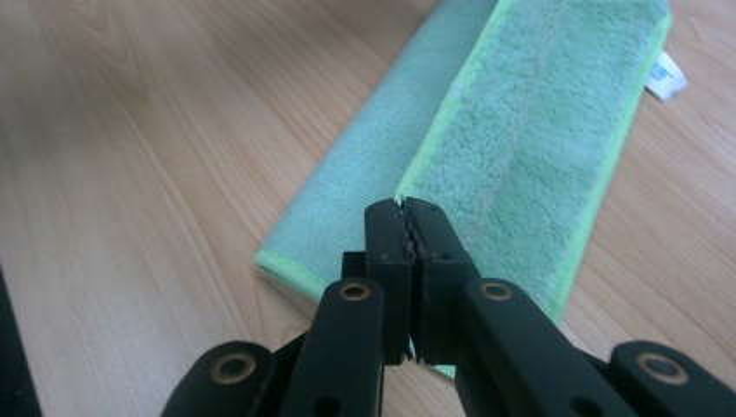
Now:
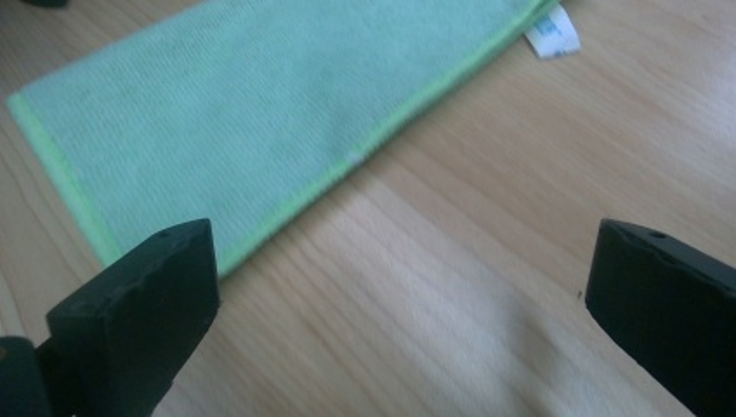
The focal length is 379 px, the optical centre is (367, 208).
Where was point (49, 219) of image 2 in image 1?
[231, 191]
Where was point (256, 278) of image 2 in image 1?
hidden
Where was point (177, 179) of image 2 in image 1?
[328, 173]
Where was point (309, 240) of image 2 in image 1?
hidden
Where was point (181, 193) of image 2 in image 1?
[331, 184]
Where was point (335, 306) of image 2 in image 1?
hidden
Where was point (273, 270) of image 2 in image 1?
hidden
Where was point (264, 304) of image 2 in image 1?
hidden
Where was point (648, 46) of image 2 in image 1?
out of view
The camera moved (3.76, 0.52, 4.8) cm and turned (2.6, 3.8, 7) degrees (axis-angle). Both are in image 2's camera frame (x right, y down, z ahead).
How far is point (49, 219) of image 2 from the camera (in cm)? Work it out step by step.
Match in image 1: (231, 191)
Lens distortion: small
Without the rotation = (231, 191) rotated by (-2.6, -3.8, -7) degrees = (202, 227)
Parallax in x = 202 - 49 = 153 px
Pixels from centre = 202 - 367 = -165 px
Depth = (focal length * move right - pixels from centre * move ahead) / parallax = (379 * 3.76 - (-165) * 4.8) / 153 = (1425.04 - (-792)) / 153 = 2217.04 / 153 = 14.5 cm
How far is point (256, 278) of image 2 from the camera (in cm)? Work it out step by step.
Match in image 1: hidden, so can't triangulate
Estimated depth ~ 12.7 cm
